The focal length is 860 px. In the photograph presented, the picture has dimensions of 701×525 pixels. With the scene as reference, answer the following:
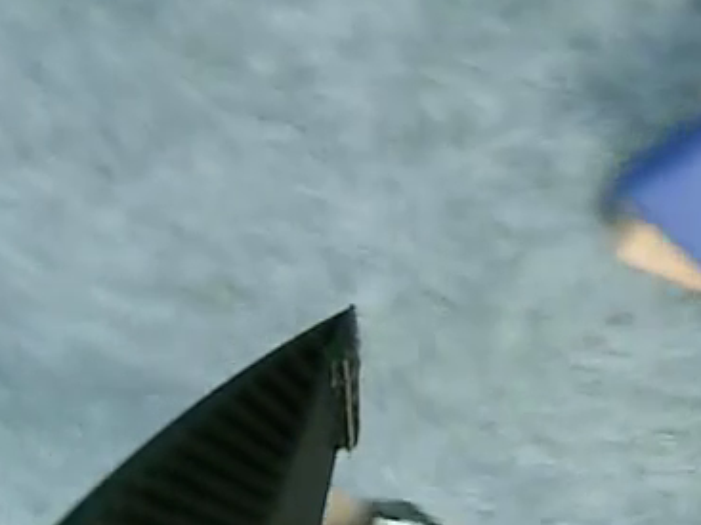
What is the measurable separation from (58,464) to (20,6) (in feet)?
0.49

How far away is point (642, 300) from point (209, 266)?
97 mm

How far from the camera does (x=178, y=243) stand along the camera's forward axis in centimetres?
19.4

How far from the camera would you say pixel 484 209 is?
175mm

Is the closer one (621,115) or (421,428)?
(621,115)

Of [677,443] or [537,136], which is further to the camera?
[677,443]

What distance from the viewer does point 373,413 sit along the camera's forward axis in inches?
8.87

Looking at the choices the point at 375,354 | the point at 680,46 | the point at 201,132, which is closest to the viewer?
the point at 680,46

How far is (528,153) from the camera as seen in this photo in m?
0.17

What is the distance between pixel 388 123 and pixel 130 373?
10.6cm

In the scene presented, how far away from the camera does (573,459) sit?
22.8 centimetres

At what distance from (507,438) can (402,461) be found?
3.1 centimetres

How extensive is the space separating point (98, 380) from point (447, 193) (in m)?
0.11

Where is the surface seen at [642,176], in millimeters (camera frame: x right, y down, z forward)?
(54, -16, 156)

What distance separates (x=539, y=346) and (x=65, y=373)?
123 millimetres

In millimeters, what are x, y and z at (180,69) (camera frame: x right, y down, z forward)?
(-32, -36, 162)

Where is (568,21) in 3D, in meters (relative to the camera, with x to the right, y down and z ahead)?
(0.037, -0.041, 0.145)

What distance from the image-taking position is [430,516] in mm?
253

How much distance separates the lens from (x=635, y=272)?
18.1cm

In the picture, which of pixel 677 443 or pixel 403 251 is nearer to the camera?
pixel 403 251

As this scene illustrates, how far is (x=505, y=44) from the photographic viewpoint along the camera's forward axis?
14.9 centimetres

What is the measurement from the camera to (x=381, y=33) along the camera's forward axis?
0.15m

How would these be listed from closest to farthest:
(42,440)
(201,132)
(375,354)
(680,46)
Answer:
(680,46) < (201,132) < (375,354) < (42,440)
